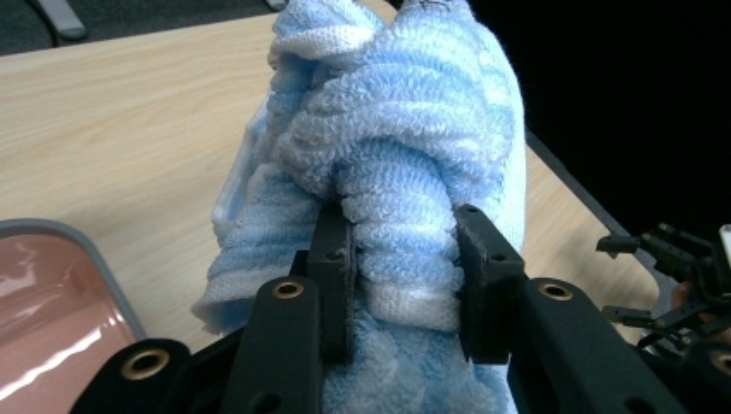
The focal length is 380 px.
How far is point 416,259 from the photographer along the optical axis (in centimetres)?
8.5

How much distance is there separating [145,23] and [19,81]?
123.1cm

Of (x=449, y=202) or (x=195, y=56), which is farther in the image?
(x=195, y=56)

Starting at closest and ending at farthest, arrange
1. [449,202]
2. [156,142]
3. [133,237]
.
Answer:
[449,202], [133,237], [156,142]

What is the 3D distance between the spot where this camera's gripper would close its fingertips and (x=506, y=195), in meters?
0.049

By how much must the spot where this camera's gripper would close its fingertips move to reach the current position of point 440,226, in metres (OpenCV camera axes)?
(0.008, -0.003, -0.024)

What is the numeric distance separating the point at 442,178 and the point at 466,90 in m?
0.023

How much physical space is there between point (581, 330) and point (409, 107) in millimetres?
56

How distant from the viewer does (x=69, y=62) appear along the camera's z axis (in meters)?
0.354

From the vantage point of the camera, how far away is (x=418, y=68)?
0.290ft

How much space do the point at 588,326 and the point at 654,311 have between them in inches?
21.30

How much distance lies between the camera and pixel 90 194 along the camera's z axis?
30.4 cm

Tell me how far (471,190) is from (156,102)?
1.208 ft

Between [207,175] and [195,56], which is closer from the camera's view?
[207,175]

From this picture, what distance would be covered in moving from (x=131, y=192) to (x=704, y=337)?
1.773 ft

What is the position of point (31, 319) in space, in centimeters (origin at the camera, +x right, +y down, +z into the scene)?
(-22.2, 7.5, 24.7)

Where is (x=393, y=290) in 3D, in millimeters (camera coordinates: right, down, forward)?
(6, 19, 83)

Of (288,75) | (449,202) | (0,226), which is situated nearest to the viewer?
(449,202)

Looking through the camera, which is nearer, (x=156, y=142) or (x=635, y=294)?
(x=156, y=142)

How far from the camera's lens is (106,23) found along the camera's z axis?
126.0 cm

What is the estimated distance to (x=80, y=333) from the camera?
0.254m

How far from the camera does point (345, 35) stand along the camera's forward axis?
0.093 metres

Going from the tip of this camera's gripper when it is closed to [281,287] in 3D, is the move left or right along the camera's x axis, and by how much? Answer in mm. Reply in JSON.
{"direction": "left", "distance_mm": 26}

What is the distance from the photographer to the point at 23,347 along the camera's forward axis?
0.241m

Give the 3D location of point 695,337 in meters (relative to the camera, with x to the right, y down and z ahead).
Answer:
(0.317, 0.125, 0.357)

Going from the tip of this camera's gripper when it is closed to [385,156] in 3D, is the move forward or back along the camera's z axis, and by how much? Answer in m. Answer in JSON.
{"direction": "back", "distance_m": 0.023}

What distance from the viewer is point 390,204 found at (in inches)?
3.45
